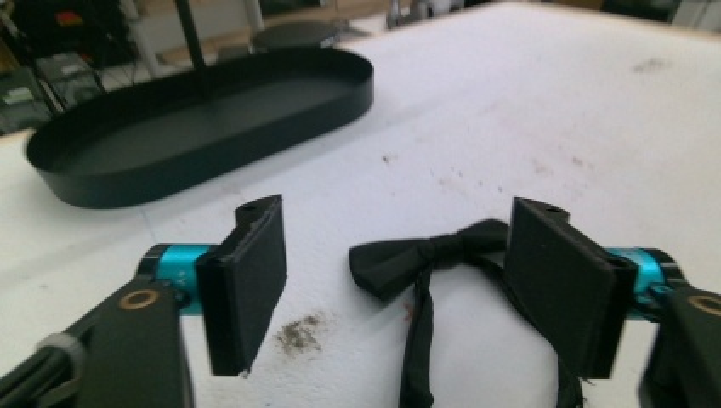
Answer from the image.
1. whats closer to the camera point (371, 194) or point (529, 349)
point (529, 349)
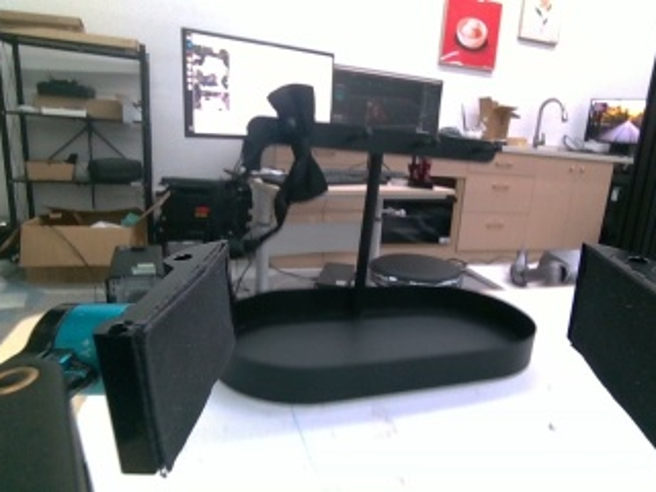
2. whats closer to the camera point (146, 146) or point (99, 413)
point (99, 413)
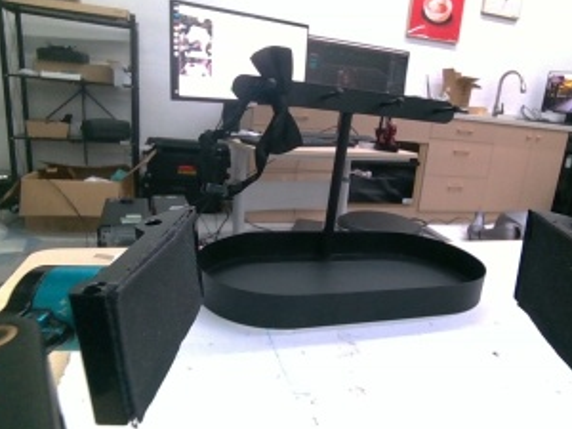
3. whats closer to the camera point (496, 389) or point (119, 111)
point (496, 389)
